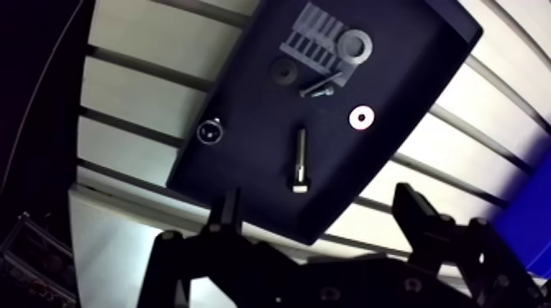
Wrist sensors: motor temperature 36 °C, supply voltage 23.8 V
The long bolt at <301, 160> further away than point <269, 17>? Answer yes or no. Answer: yes
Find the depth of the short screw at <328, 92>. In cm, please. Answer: approximately 19.7 centimetres
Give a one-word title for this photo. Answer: Hardware
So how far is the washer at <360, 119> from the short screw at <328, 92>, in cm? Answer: approximately 3.6 centimetres
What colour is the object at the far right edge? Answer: Bright blue
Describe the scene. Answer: A dark tray holding a bolt, some round washer-like parts and other small hardware sits on a pale slatted surface. Black gripper parts show along the bottom of the view, and something bright blue is at the right edge.
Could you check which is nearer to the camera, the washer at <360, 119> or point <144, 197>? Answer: the washer at <360, 119>
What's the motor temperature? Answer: The motor temperature is 36 °C.
